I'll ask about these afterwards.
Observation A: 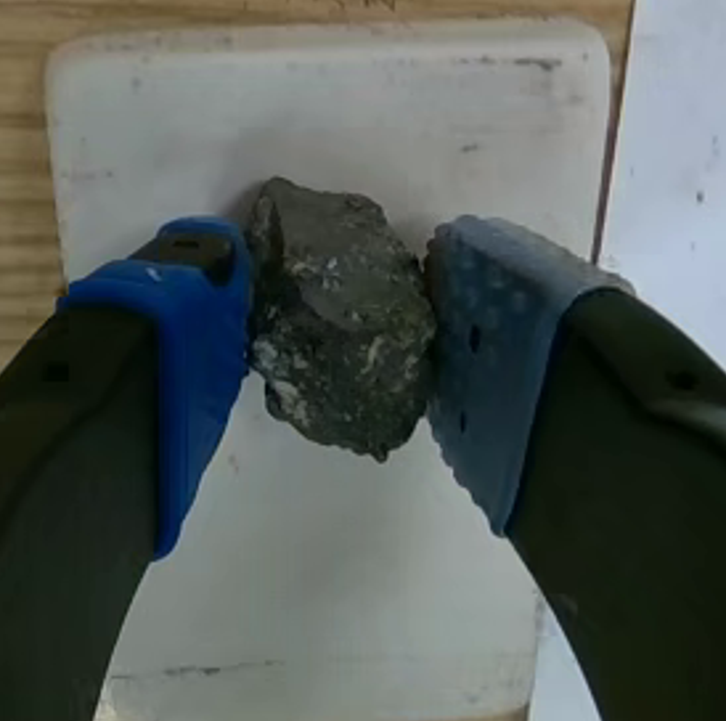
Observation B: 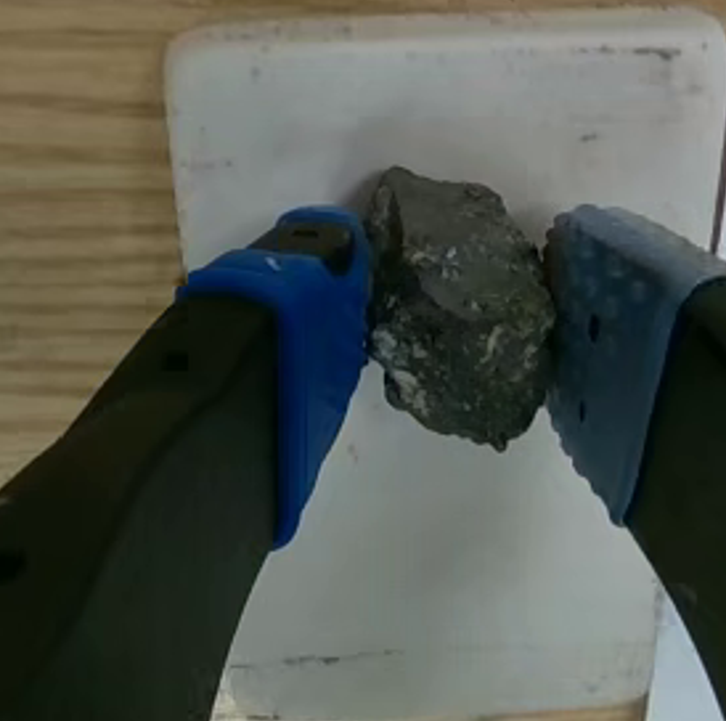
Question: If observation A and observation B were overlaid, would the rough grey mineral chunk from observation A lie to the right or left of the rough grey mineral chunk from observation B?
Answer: left

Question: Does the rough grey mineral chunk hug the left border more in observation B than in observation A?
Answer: no

